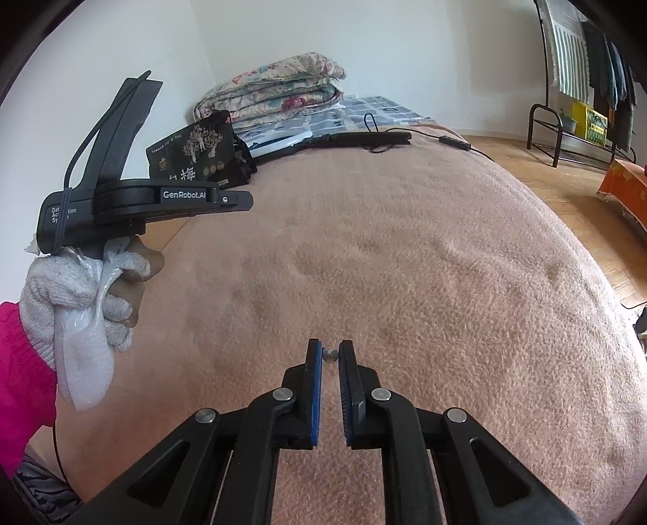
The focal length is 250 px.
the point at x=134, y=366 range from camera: 19 centimetres
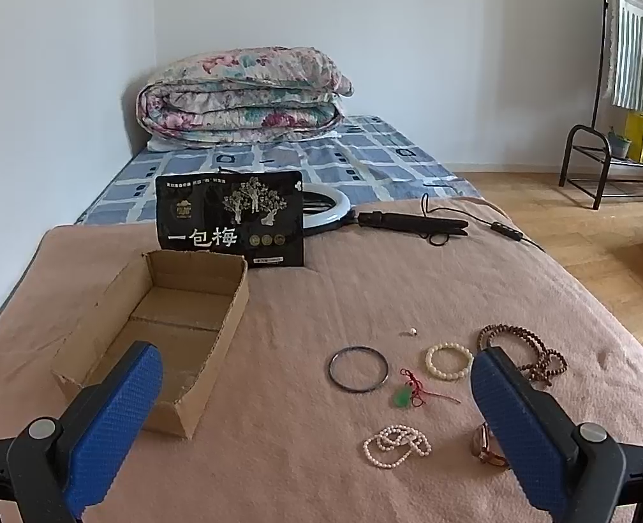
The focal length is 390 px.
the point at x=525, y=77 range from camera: 181 centimetres
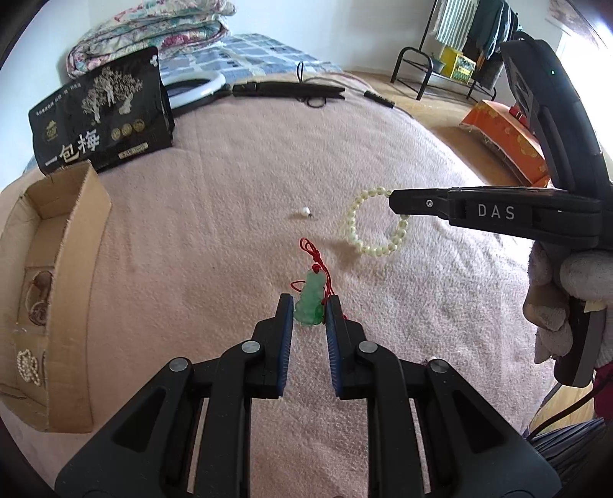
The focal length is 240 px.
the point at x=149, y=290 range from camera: 17 centimetres
